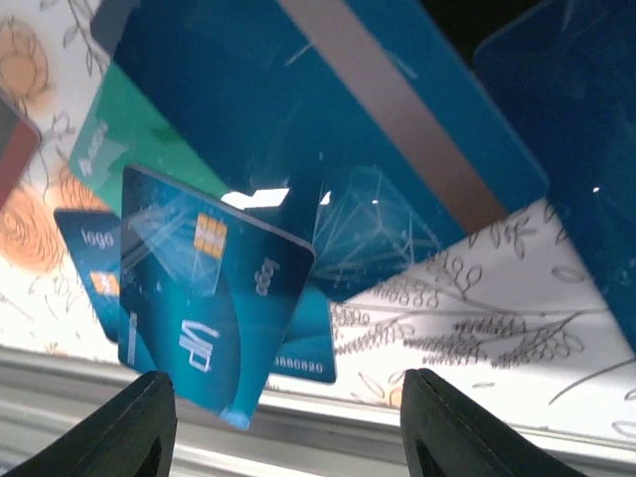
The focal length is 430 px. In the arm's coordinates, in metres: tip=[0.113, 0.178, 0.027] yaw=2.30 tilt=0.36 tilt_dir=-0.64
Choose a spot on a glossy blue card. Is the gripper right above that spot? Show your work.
Glossy blue card: pixel (591, 69)
Going straight down, the gripper lands at: (324, 330)
Error right in the image ≈ 0.043 m
Error up in the image ≈ 0.066 m
Image right, in the arm's axes = (cos(yaw), sin(yaw)) = (cos(2.30), sin(2.30)) = (-0.666, 0.746)
Image up, in the arm's axes = (-sin(yaw), cos(yaw)) = (-0.746, -0.666)
Move = error right · image right + error up · image up = 0.043 · (-0.666, 0.746) + 0.066 · (-0.746, -0.666) = (-0.078, -0.012) m
Goal = tip + move = (0.113, 0.178) + (-0.078, -0.012) = (0.035, 0.166) m
Distance to move = √((-0.078)² + (-0.012)²) = 0.079 m
Lined up (within 0.02 m)? 0.079 ≥ 0.02, so no
